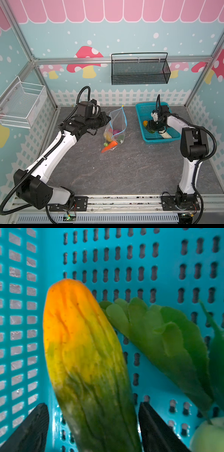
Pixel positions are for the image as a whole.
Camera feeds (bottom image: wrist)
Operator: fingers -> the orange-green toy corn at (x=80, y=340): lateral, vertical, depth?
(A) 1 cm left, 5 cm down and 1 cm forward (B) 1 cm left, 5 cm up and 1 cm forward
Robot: B
